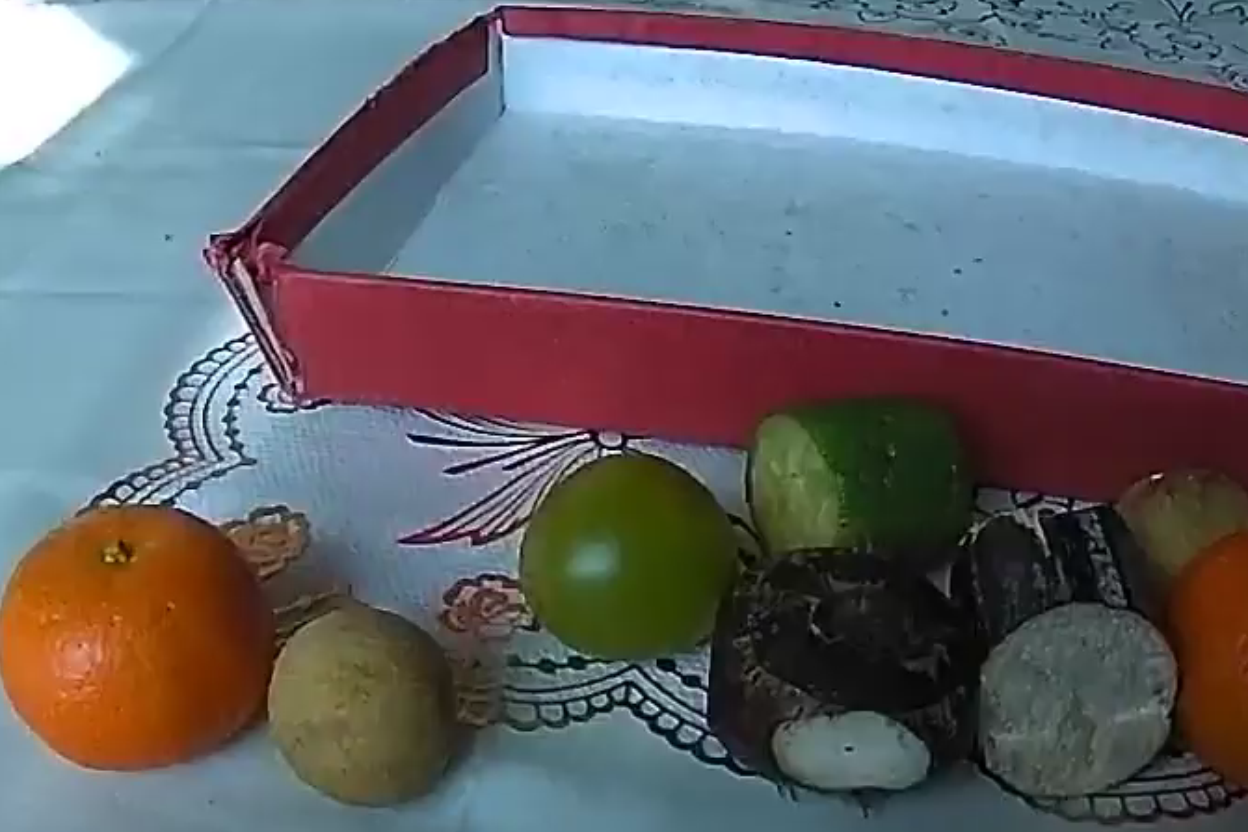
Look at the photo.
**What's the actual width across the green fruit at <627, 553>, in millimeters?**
around 32 mm

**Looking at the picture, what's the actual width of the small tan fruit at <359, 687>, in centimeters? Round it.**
around 3 cm

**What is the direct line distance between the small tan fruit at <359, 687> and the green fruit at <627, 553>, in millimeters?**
around 48 mm

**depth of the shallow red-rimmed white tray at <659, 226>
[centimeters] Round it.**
around 35 cm

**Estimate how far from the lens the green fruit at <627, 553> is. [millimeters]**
around 211 mm

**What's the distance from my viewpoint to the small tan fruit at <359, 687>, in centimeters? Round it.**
around 19 cm

